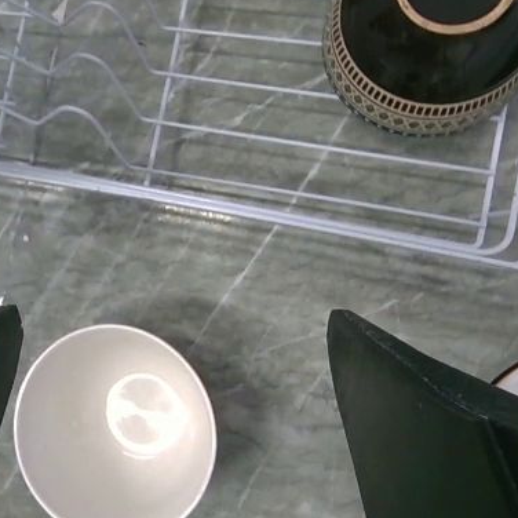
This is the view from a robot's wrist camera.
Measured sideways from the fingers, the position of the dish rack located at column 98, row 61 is 6.0 cm to the left.
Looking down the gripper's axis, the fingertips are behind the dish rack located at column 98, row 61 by 25.9 cm.
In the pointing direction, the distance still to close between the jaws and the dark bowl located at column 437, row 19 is 15.7 cm.
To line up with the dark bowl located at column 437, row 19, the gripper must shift right.
